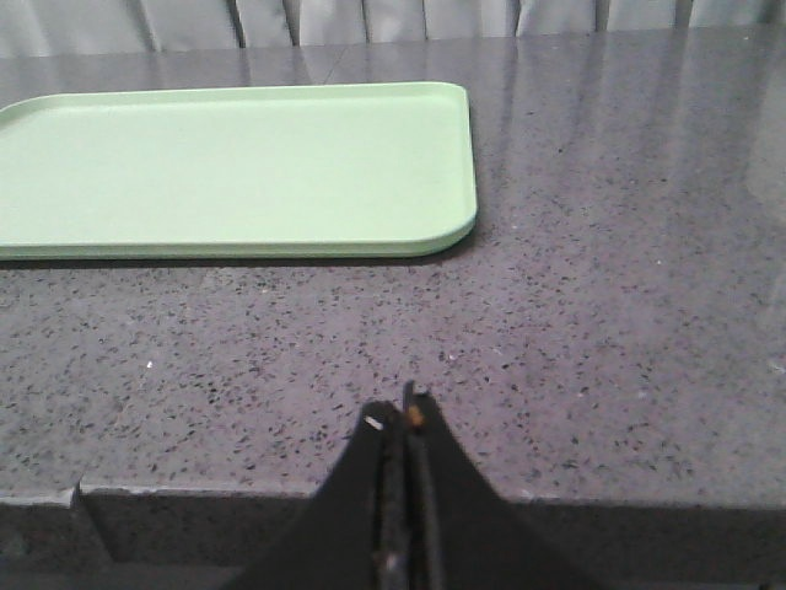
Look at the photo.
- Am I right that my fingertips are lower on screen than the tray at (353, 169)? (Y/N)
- Y.
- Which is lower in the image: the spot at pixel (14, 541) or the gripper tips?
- The spot at pixel (14, 541) is lower in the image.
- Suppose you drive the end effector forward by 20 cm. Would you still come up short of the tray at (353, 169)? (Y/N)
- Y
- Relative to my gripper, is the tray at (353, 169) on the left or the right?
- My answer: left.
